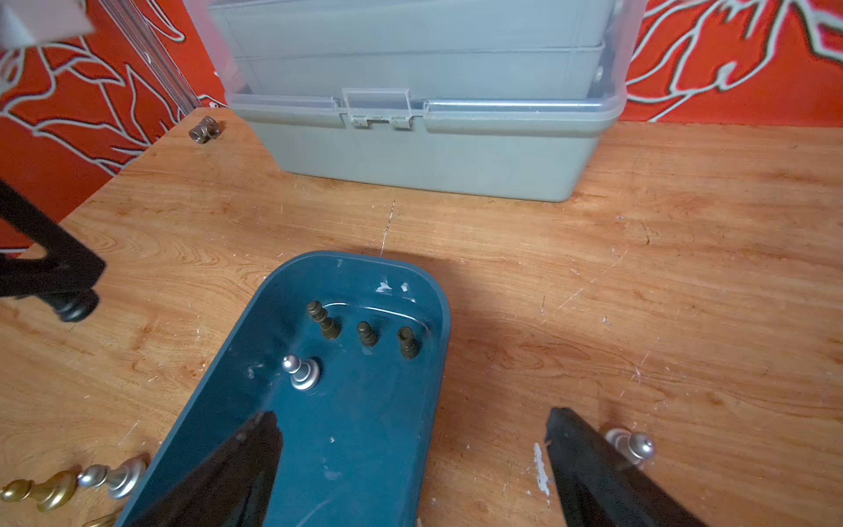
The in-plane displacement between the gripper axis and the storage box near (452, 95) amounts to 3.5 cm right and 9.0 cm up.
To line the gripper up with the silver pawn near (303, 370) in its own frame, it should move 9.6 cm left and 10.7 cm down.
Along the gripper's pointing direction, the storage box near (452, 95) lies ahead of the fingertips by 25.1 cm.
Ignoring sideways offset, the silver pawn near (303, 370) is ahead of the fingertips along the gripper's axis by 12.3 cm.
